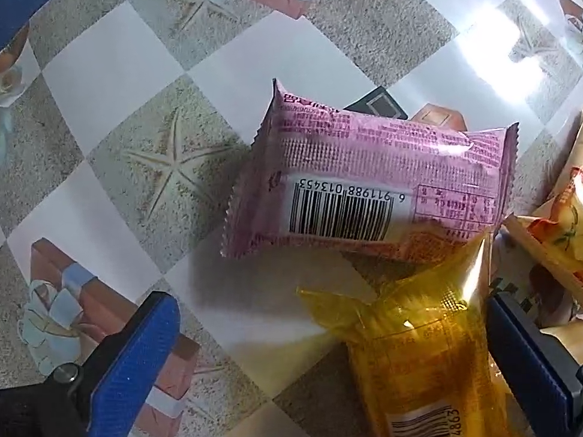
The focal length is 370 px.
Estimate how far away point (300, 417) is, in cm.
13.0
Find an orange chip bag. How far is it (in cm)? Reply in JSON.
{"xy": [577, 232], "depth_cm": 12.4}
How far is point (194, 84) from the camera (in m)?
0.153
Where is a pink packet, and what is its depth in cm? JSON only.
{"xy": [330, 178], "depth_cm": 11.5}
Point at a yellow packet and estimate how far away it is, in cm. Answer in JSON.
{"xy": [434, 405], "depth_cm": 9.8}
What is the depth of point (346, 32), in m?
0.166
